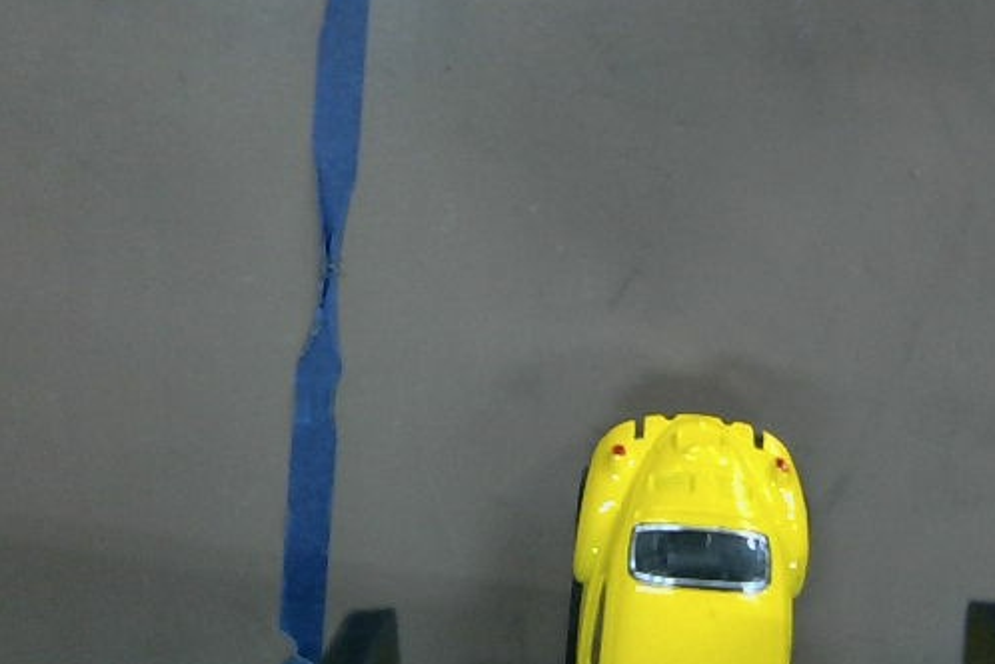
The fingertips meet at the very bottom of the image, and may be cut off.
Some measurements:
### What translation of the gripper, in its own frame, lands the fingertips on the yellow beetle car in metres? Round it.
0.00 m right; 0.01 m up; 0.01 m forward.

